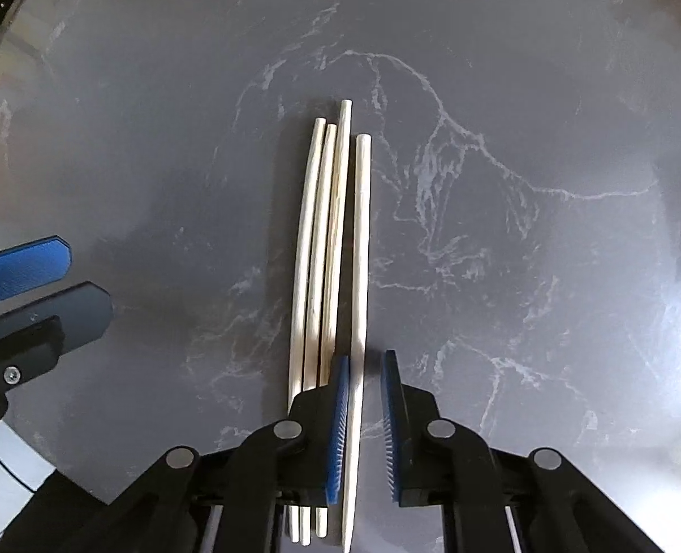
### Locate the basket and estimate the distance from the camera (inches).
no basket in this image

### Give the depth of the grey marbled worktop seen at column 534, row 242 relative to the camera. I need it in inches. Leave out the unit.
4.6

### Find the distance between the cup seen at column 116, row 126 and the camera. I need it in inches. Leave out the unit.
not in frame

